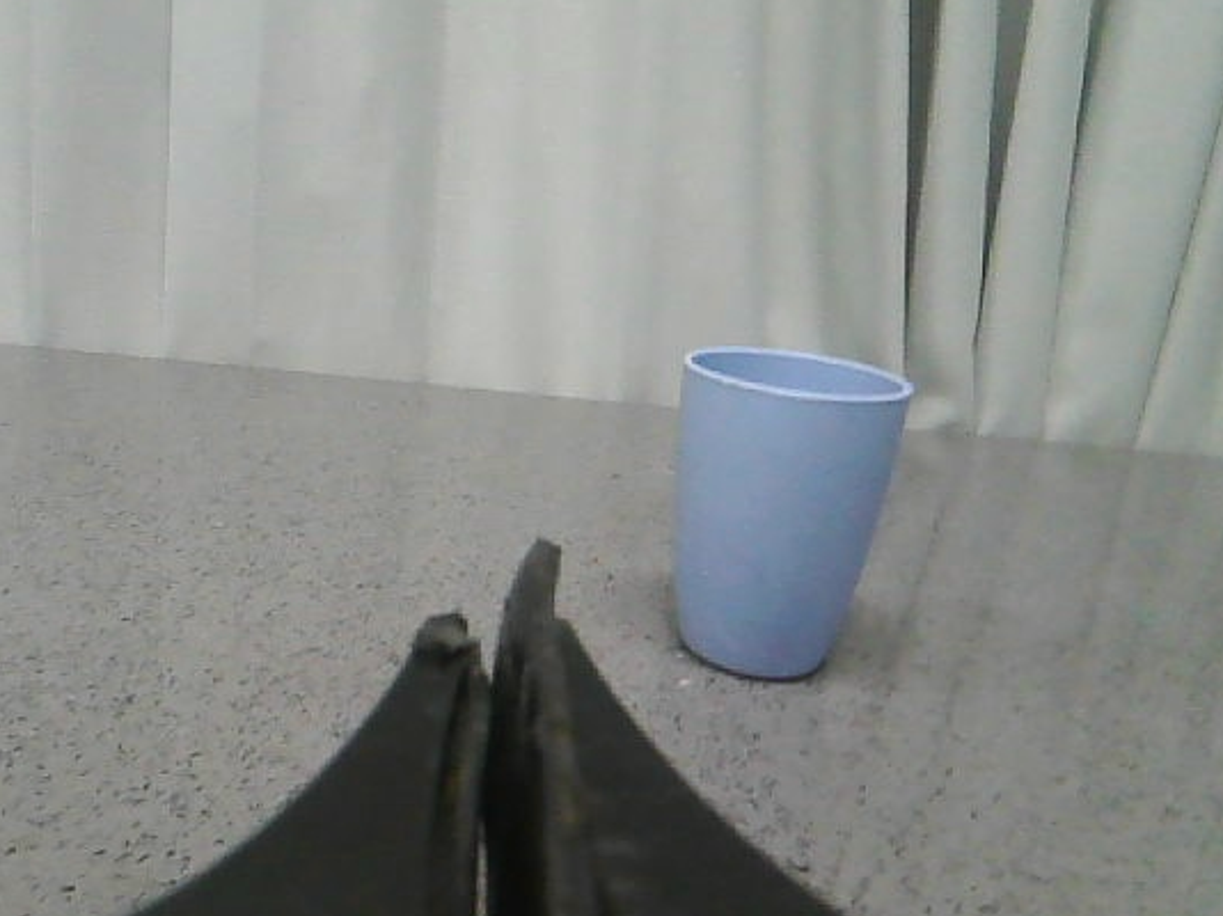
- How big is the blue cup at 788,433 along its longest side in millimeters?
= 124
- How wide should I open the fingers to get around the blue cup at 788,433 in millimeters?
= 67
- Report the depth value at the blue cup at 788,433. I need it in millimeters.
= 364
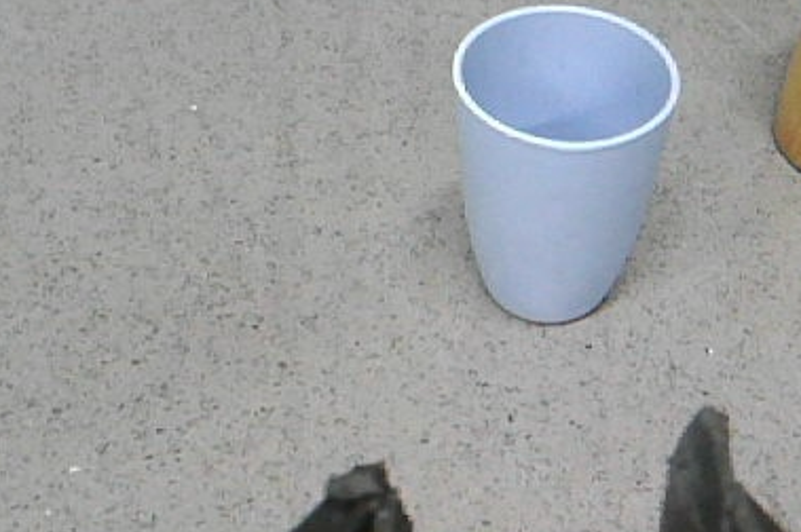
- How big is the cup at 567,89 along its longest side in millimeters?
= 119
- How wide should I open the fingers to get around the cup at 567,89 in millimeters?
= 68
- Report the depth value at the cup at 567,89. I need it in millimeters.
= 403
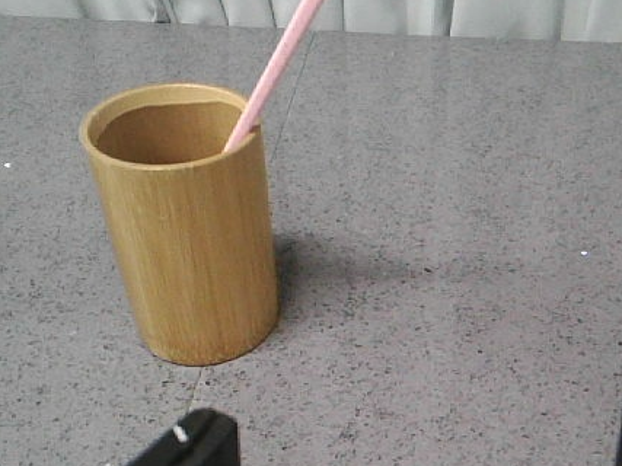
- Report the depth value at the cup at 184,201. I need it in millimeters.
= 327
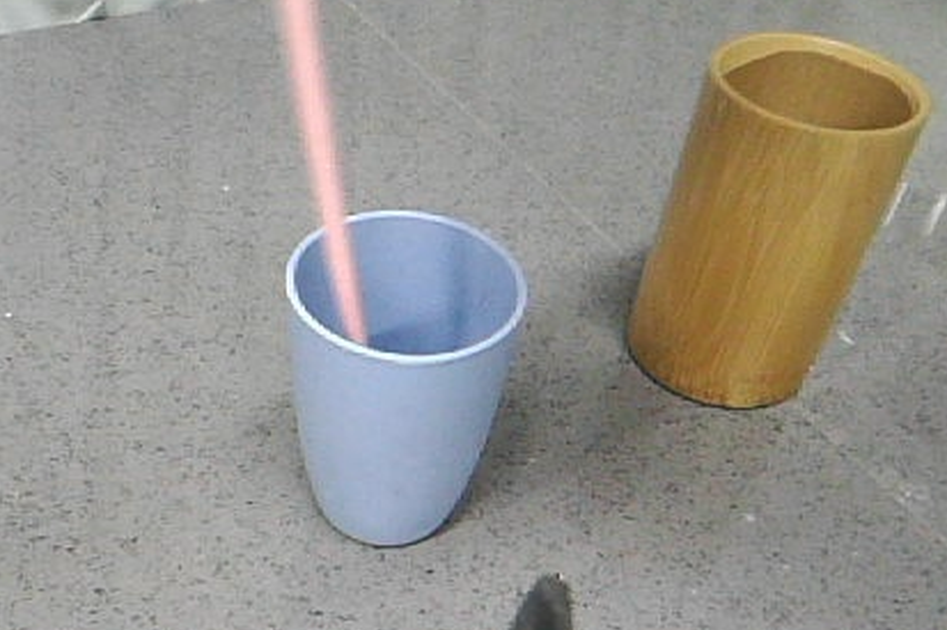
- Report the depth value at the cup at 397,408. I need it in millimeters.
= 352
